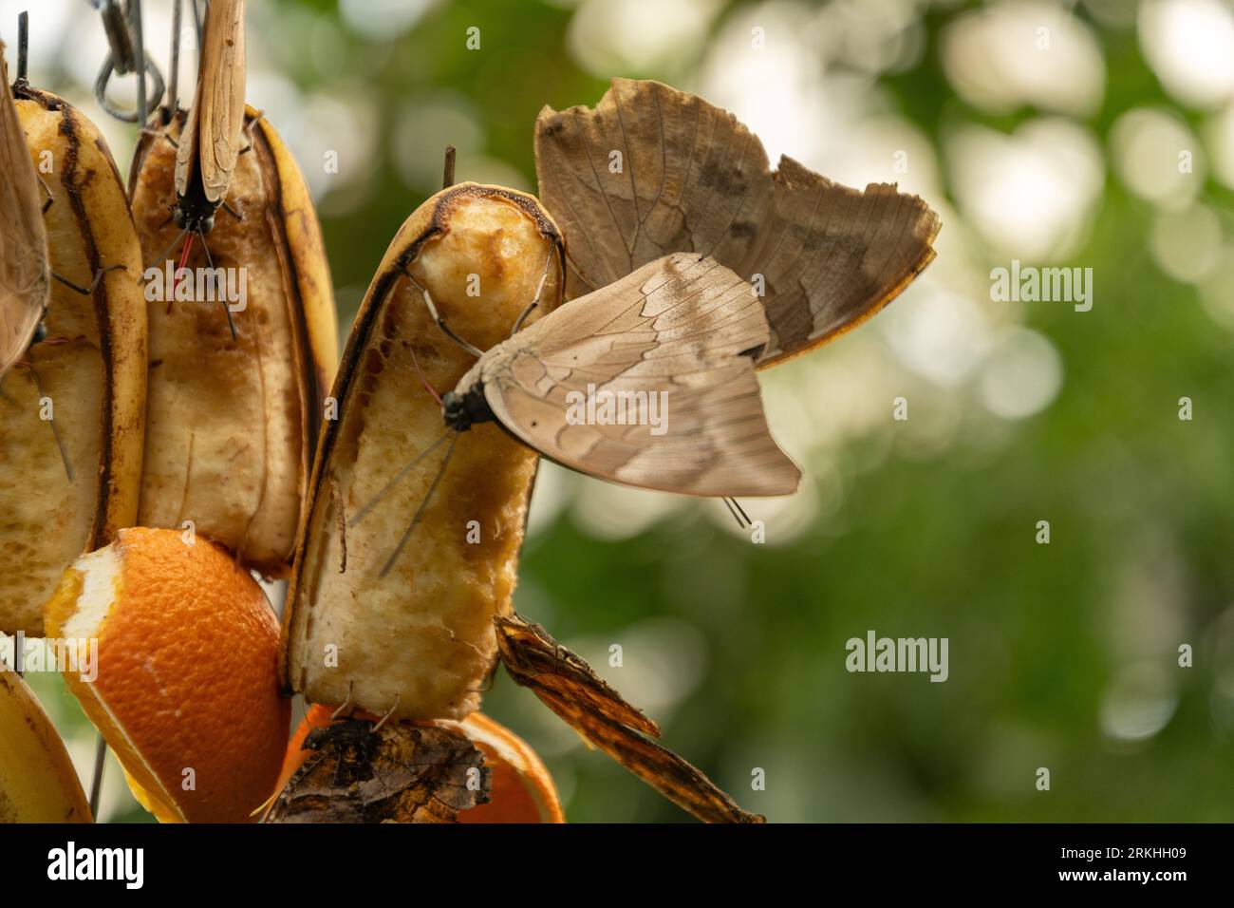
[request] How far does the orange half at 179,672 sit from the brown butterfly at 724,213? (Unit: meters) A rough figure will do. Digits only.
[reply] 0.16
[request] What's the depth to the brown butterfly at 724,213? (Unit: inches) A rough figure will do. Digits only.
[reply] 19
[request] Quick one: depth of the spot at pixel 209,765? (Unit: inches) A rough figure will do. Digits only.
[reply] 18
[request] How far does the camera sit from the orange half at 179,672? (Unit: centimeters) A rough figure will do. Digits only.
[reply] 44
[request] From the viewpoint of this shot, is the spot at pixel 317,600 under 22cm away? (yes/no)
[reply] No.
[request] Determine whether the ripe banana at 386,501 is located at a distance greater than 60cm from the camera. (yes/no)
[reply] No.
